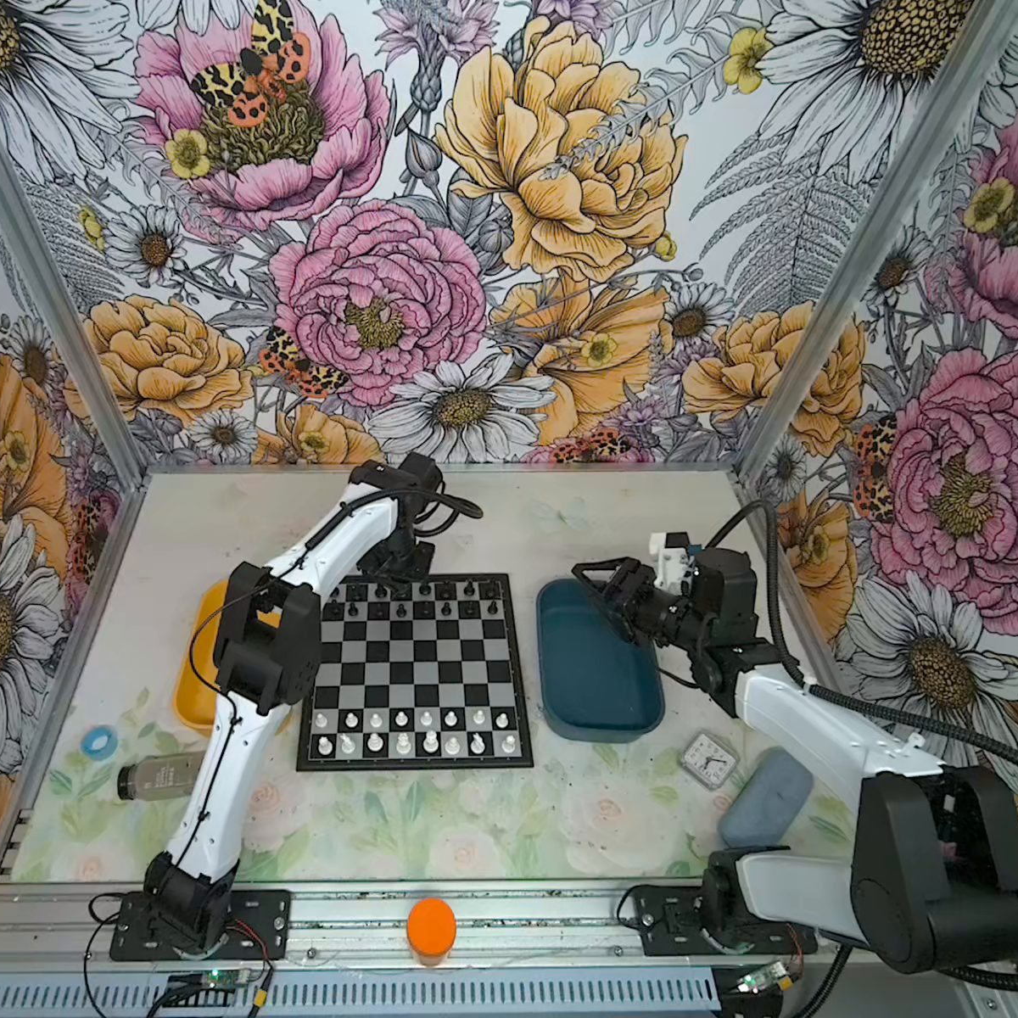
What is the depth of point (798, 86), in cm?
80.0
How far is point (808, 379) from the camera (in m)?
1.092
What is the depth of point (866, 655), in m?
0.962
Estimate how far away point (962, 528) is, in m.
0.798
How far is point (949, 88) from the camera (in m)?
0.770
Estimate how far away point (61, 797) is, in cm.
85.3
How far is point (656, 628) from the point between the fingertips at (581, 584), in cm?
13.2
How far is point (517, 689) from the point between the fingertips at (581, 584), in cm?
18.4
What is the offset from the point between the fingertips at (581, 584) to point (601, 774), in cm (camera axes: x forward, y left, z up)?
0.0, -2.6, -25.7
